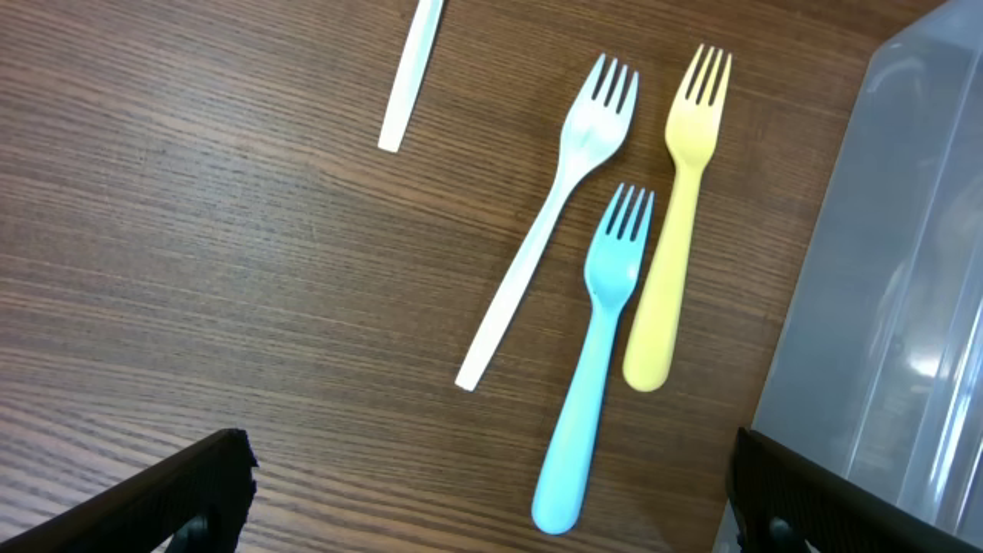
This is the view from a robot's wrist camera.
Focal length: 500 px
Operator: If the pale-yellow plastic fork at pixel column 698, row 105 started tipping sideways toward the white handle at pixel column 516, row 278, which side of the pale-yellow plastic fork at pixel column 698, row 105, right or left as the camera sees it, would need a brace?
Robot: left
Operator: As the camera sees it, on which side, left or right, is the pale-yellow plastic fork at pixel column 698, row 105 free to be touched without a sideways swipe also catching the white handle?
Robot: right
